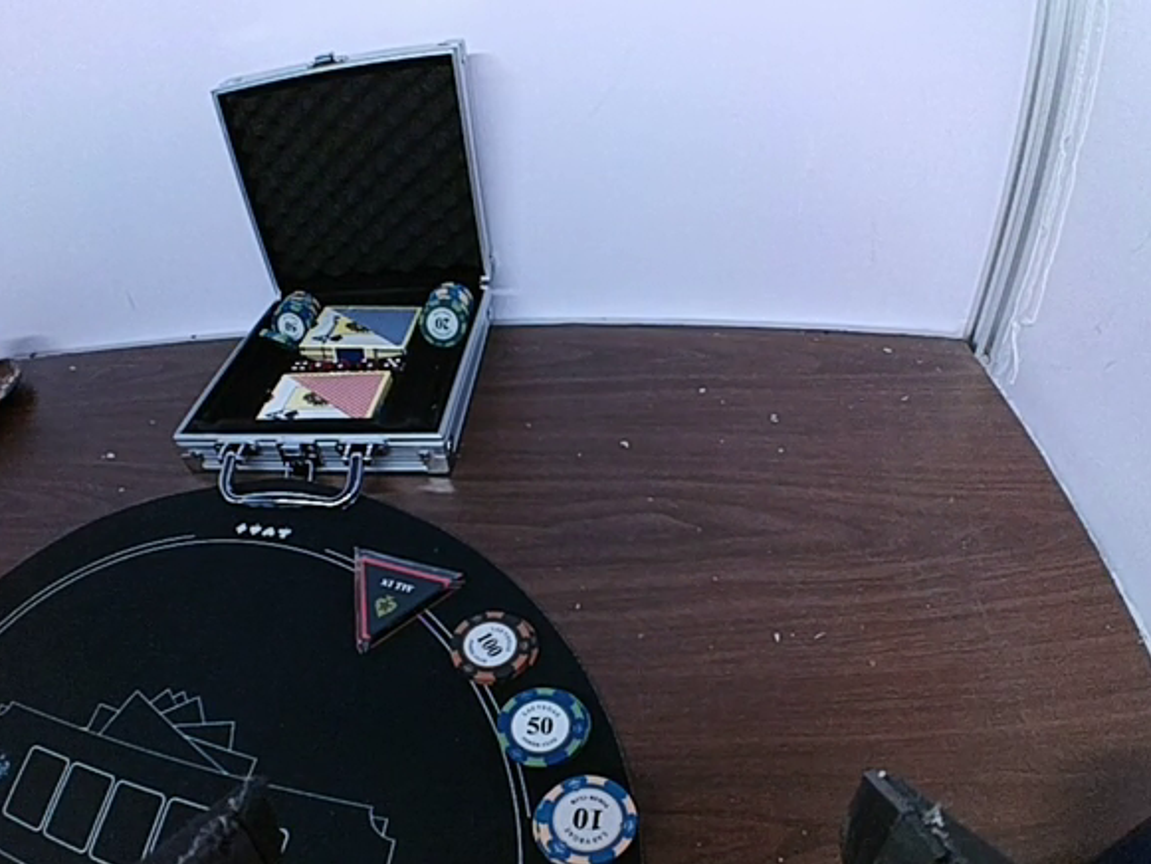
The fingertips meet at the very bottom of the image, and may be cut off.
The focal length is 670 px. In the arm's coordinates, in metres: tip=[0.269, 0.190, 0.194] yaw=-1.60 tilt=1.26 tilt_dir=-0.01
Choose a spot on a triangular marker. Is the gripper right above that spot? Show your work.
Triangular marker: at (397, 589)
Where the gripper would land: below the picture
Error right in the picture ≈ -0.100 m
Error up in the picture ≈ 0.191 m
Picture right, in the arm's axes = (cos(yaw), sin(yaw)) = (cos(-1.60), sin(-1.60)) = (-0.029, -1.000)
Picture up, in the arm's axes = (-sin(yaw), cos(yaw)) = (1.000, -0.029)
Move = error right * picture right + error up * picture up = -0.100 * (-0.029, -1.000) + 0.191 * (1.000, -0.029) = (0.194, 0.094) m
New position = tip + move = (0.269, 0.190) + (0.194, 0.094) = (0.463, 0.284) m
Length of the move = sqrt(0.194^2 + 0.094^2) = 0.216 m
Lined up (within 0.02 m)? 0.216 >= 0.02, so no
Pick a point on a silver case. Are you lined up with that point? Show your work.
Silver case: at (325, 450)
Where the gripper would land: below the picture
Error right in the picture ≈ -0.164 m
Error up in the picture ≈ 0.293 m
Picture right, in the arm's axes = (cos(yaw), sin(yaw)) = (cos(-1.60), sin(-1.60)) = (-0.029, -1.000)
Picture up, in the arm's axes = (-sin(yaw), cos(yaw)) = (1.000, -0.029)
Move = error right * picture right + error up * picture up = -0.164 * (-0.029, -1.000) + 0.293 * (1.000, -0.029) = (0.298, 0.156) m
New position = tip + move = (0.269, 0.190) + (0.298, 0.156) = (0.567, 0.346) m
Length of the move = sqrt(0.298^2 + 0.156^2) = 0.336 m
Lined up (within 0.02 m)? 0.336 >= 0.02, so no
